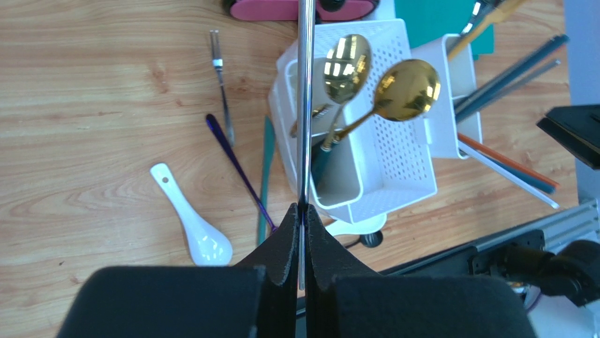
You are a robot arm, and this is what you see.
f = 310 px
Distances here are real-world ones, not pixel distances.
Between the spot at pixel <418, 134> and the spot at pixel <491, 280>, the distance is 33.9 cm.
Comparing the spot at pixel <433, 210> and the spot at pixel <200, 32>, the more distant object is the spot at pixel <433, 210>.
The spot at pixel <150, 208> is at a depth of 32.7 cm.
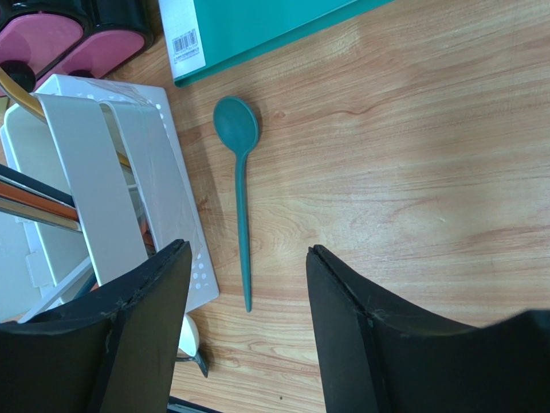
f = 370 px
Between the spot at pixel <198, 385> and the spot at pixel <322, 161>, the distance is 26.6 cm.
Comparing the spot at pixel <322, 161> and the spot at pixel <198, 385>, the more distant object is the spot at pixel <198, 385>.
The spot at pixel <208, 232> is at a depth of 33.2 cm.
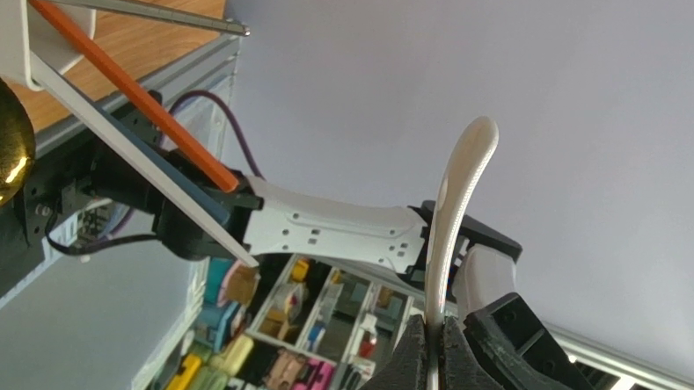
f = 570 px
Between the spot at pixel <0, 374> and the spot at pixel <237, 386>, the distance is 366.9 cm.
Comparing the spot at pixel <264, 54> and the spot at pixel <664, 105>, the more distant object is the spot at pixel <264, 54>.
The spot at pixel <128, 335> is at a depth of 80.7 cm.
